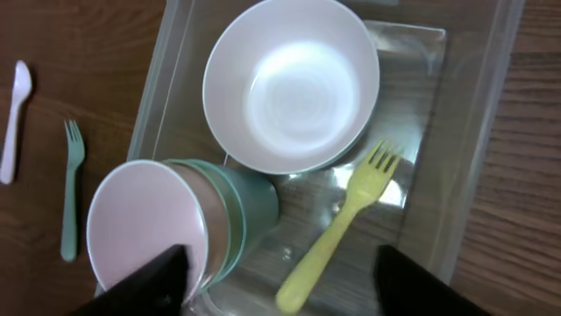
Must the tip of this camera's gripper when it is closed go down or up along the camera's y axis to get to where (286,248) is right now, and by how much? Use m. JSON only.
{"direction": "down", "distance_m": 0.044}

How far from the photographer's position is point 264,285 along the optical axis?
0.813ft

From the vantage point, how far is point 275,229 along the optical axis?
24.8 cm

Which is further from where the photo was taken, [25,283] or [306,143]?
[25,283]

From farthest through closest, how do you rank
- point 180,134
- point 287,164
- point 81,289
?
point 81,289, point 180,134, point 287,164

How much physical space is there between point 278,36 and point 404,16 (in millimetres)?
111

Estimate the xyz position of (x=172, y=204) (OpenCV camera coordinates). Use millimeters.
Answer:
(-50, 23, 134)

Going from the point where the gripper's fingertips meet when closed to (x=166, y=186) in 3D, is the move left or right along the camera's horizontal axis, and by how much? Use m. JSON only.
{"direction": "left", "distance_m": 0.053}

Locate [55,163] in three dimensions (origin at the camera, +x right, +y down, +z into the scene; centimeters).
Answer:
(-27.5, 0.9, 34.8)

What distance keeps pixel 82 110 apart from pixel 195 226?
11.82 inches

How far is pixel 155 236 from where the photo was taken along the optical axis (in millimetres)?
137

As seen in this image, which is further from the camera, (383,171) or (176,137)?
(176,137)

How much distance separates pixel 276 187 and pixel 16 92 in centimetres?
37.9

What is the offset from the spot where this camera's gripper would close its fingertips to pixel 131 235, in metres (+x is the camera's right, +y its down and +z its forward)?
(-0.073, 0.005, 0.047)

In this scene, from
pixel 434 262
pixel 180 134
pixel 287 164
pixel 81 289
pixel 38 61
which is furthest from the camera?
pixel 38 61

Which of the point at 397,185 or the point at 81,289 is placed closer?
the point at 397,185

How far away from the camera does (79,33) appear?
351mm

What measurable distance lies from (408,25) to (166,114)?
240 millimetres

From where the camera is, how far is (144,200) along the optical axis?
0.459 feet

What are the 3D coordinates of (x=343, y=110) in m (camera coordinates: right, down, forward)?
(0.041, -0.029, 0.178)

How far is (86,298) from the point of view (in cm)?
31.6

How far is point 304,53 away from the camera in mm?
187

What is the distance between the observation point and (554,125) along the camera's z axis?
0.190 m

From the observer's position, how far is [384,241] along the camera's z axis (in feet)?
0.719

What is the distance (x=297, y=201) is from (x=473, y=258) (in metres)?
0.134

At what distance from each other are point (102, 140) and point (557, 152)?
41.3 cm

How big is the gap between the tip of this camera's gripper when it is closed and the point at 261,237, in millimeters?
110
